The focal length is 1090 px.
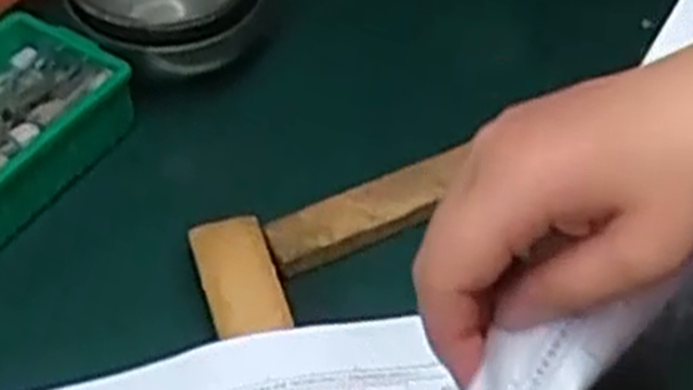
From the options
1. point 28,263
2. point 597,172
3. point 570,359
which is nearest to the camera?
point 597,172

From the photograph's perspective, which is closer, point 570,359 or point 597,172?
point 597,172

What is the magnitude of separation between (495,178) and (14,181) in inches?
15.68

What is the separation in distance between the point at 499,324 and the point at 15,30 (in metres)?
0.45

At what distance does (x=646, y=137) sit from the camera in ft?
1.02

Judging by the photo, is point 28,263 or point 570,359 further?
point 28,263

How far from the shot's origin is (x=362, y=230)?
2.105ft

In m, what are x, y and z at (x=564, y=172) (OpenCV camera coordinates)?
(0.060, -0.006, 0.298)

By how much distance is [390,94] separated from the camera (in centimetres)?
97.1

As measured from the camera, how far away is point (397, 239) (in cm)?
65.2

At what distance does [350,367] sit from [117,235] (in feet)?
0.89

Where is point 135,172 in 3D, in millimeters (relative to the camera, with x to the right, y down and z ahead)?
(-145, -15, 767)

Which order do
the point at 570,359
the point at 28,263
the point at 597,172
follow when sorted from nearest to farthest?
the point at 597,172, the point at 570,359, the point at 28,263

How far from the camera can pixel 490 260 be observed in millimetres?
307

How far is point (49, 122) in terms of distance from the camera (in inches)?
25.93

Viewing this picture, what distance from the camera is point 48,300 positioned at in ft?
2.54

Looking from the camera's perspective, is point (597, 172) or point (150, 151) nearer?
point (597, 172)

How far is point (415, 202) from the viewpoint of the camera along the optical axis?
2.135 ft

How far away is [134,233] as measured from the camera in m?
0.79

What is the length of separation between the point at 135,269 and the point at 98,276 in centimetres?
2.6

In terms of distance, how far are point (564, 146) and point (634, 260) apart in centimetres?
3.8

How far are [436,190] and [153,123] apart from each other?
0.694 feet

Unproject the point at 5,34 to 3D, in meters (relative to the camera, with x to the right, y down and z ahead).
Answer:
(-0.207, -0.097, 0.687)
